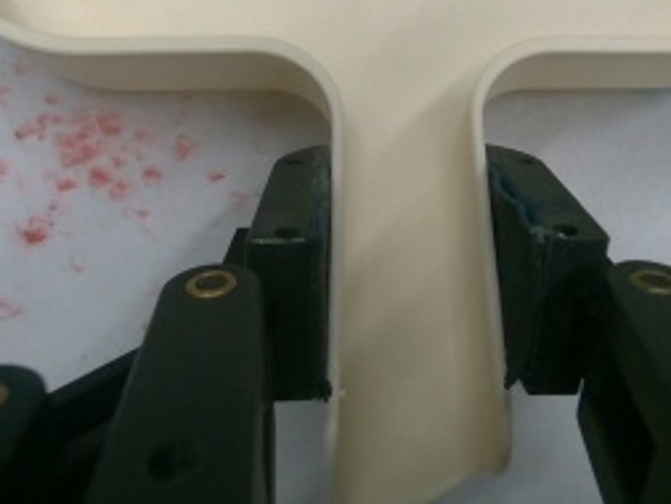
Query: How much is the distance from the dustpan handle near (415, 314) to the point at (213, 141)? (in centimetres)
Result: 5.6 centimetres
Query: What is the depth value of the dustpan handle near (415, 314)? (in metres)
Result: 0.098 metres
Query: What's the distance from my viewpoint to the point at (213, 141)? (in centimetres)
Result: 12.1 centimetres
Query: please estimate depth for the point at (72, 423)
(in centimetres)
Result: 6.1 centimetres
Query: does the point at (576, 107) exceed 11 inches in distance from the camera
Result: no
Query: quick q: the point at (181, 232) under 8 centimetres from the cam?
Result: no
